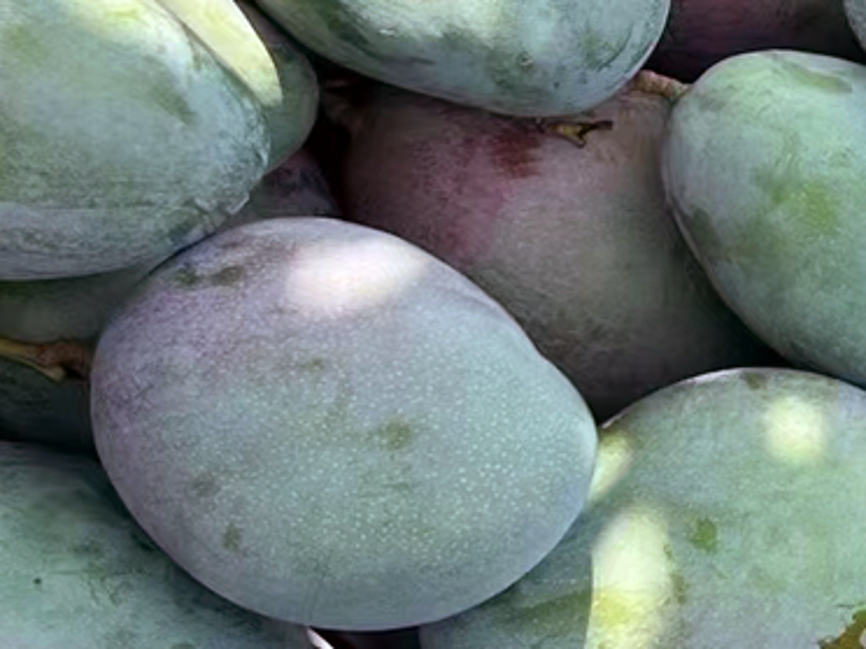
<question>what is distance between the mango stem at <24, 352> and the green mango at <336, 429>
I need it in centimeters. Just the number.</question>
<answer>9.6</answer>
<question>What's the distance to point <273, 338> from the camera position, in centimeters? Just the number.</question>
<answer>78.7</answer>
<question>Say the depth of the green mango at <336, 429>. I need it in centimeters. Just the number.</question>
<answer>77.6</answer>
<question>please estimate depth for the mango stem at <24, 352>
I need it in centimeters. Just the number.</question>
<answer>81.7</answer>
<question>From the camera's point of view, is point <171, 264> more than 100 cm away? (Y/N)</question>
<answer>N.</answer>
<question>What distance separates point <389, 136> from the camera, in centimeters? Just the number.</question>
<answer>92.5</answer>
